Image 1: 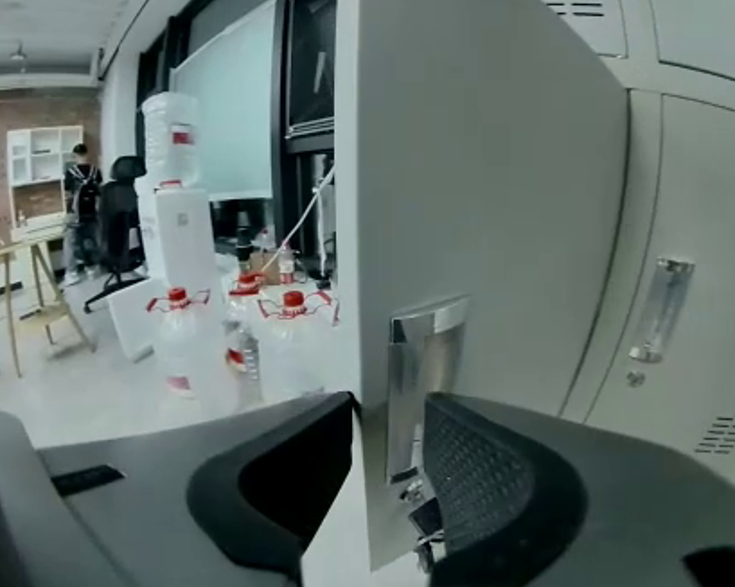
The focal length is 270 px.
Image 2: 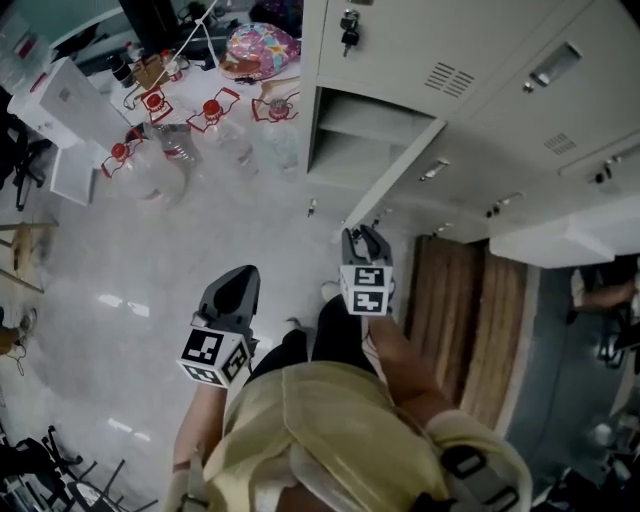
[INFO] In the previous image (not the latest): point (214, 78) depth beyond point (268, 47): 33 cm
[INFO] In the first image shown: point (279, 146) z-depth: 121 cm
